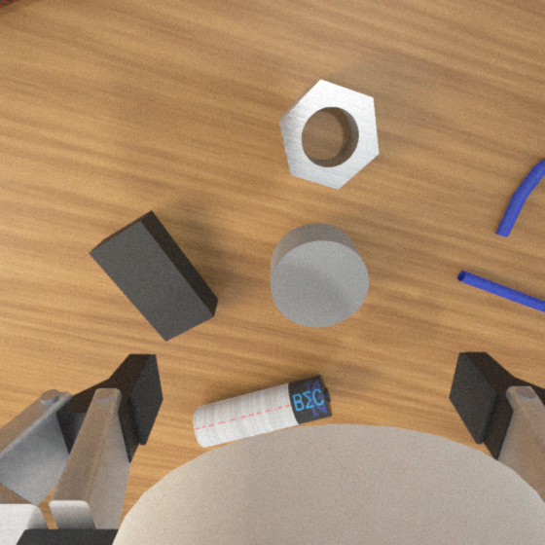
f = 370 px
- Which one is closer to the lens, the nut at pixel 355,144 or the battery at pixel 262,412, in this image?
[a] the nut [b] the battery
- a
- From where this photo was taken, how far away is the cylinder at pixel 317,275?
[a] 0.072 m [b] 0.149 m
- b
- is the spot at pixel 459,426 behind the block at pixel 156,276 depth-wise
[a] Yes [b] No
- a
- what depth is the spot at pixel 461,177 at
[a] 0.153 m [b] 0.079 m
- a
